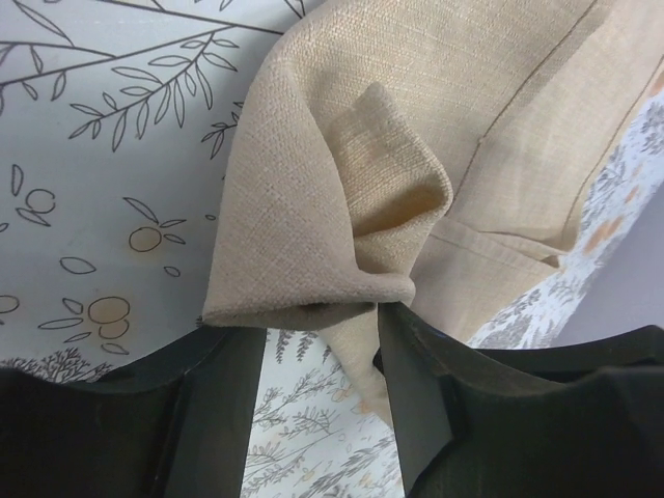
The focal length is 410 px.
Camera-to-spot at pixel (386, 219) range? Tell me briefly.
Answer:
12.6 cm.
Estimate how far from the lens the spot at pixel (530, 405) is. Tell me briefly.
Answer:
4.3 cm or so.
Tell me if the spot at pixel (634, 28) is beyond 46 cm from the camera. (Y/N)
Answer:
N
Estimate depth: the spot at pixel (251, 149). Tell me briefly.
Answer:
Close to 9.4 cm.
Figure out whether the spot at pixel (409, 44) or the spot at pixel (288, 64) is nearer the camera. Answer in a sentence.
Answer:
The spot at pixel (288, 64) is closest.
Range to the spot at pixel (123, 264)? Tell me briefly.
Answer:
Depth: 11.2 cm.
